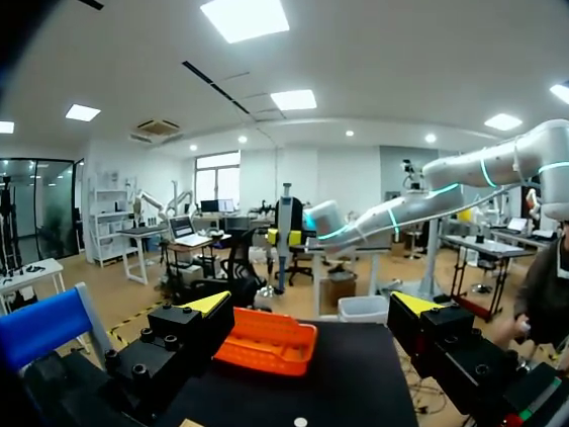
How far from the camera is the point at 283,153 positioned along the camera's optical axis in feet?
17.40

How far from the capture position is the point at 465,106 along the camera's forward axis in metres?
2.10

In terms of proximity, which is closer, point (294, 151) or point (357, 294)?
point (357, 294)

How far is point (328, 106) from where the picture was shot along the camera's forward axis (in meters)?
3.13

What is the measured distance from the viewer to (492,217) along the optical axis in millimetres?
2874

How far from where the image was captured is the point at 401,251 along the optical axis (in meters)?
3.90

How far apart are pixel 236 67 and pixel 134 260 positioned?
393.8 centimetres

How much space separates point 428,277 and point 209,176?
577.0 centimetres

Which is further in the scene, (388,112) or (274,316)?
(388,112)

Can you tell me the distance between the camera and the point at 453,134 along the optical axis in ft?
10.44

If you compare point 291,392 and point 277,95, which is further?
point 277,95

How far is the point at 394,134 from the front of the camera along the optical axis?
3.87m

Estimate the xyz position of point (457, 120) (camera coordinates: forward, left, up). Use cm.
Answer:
(268.0, -306.3, 173.2)

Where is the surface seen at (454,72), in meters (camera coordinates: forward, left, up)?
(1.449, -1.852, 1.648)

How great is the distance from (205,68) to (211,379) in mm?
2602

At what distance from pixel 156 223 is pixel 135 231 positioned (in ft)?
1.80

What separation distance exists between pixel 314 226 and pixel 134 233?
2.93m

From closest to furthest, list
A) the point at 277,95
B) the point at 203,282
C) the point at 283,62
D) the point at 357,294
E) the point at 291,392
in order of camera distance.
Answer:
the point at 291,392 < the point at 203,282 < the point at 283,62 < the point at 357,294 < the point at 277,95

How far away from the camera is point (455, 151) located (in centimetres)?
430.8

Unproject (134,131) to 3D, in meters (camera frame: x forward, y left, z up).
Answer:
(3.259, 3.013, 1.607)

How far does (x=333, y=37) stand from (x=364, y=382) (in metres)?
2.30

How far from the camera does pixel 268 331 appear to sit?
532 millimetres

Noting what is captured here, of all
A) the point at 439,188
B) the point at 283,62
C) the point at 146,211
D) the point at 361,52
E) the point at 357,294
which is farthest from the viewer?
the point at 146,211
